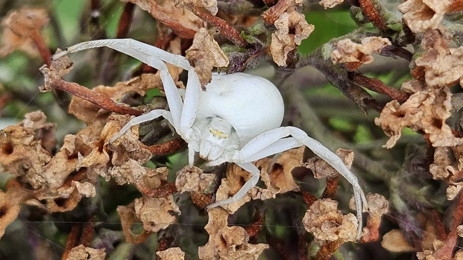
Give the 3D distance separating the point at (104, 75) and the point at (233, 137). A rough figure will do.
1 cm.
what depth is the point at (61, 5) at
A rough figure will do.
5 cm.
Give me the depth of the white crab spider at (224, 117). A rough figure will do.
5 cm.
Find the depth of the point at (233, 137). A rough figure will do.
5 cm.
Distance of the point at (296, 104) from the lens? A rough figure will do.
5 cm.
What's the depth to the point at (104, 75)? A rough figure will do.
5 cm.
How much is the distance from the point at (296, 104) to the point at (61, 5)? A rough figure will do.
2 cm.
